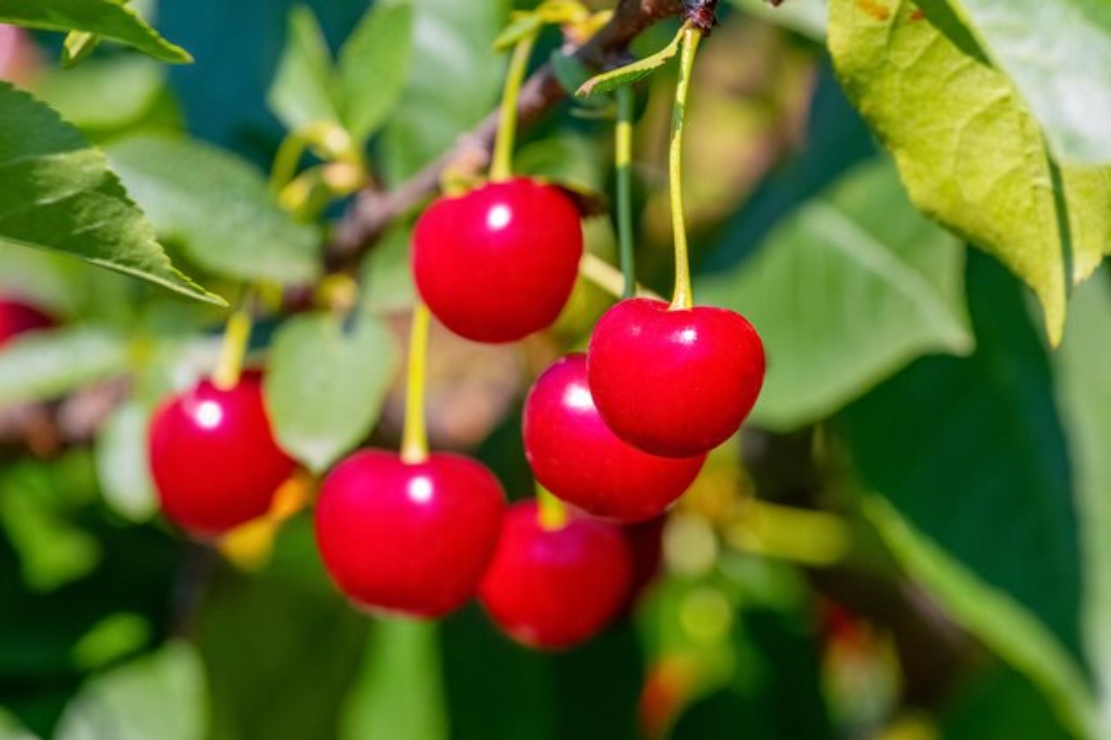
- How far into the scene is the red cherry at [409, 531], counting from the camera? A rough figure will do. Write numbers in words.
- Two hundred sixty millimetres
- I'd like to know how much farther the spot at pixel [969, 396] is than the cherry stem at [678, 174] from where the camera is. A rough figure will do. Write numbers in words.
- One hundred thirty-three millimetres
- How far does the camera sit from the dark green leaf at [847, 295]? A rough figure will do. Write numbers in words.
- Three hundred twenty-seven millimetres
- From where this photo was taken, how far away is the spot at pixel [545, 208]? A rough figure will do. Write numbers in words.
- Two hundred thirty-seven millimetres
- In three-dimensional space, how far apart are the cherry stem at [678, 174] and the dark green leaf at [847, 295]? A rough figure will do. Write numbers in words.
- One hundred thirty-two millimetres
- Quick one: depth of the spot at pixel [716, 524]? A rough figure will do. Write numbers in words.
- Four hundred thirteen millimetres
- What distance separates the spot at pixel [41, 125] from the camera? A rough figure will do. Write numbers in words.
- Two hundred seven millimetres
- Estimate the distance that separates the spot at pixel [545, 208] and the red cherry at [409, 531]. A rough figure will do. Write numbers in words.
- Forty-five millimetres
